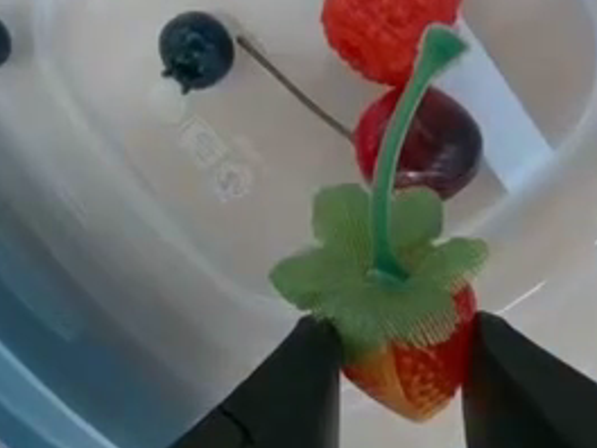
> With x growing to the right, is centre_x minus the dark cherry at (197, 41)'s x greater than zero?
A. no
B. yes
B
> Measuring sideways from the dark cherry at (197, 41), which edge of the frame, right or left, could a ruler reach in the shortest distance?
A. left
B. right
A
